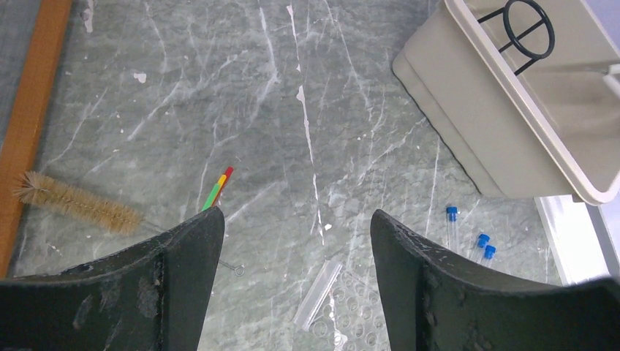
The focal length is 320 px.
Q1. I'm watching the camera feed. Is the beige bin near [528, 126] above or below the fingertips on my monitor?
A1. above

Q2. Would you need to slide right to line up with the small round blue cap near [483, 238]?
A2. yes

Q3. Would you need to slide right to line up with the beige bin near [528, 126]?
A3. yes

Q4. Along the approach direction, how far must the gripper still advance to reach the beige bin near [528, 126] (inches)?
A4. 6.7 inches

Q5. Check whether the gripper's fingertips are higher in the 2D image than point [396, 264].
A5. yes

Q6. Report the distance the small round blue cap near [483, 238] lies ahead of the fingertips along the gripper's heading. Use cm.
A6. 13.1 centimeters

